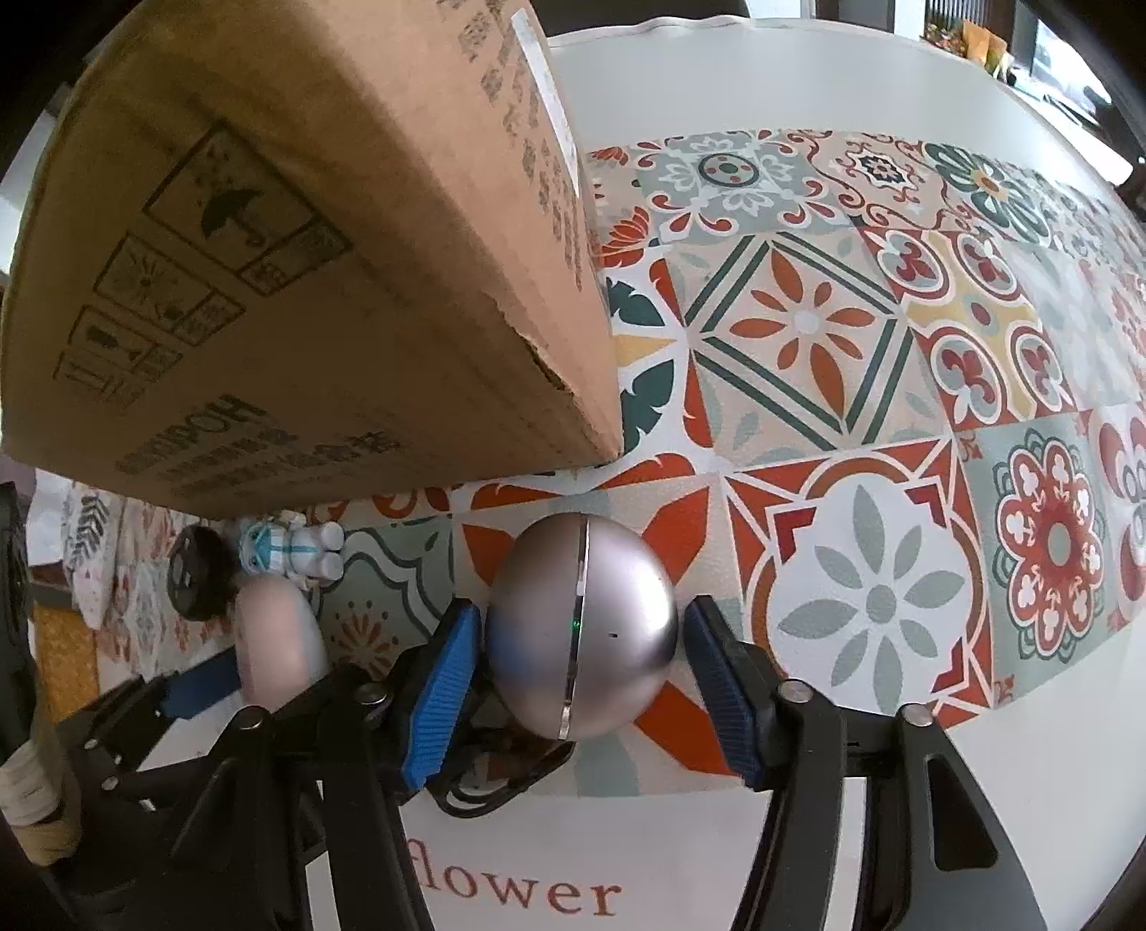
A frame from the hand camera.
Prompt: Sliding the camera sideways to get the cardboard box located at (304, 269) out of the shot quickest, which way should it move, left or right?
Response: right

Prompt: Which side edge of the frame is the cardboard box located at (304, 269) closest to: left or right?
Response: left

